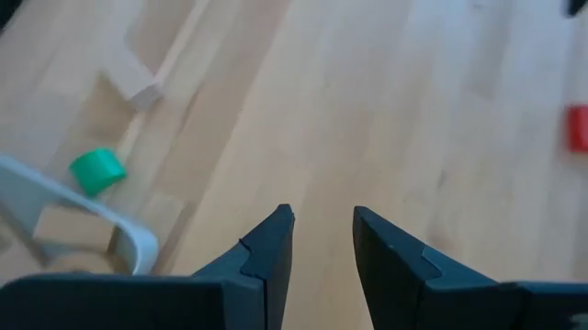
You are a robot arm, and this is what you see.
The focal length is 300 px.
The Euclidean distance from the green block @ x=96, y=170 to the wood block @ x=64, y=229 measures 2.2 in.
At full length, the wood block @ x=64, y=229 measures close to 2.4 in.
The wood block @ x=64, y=229 has a width of 1.1 in.
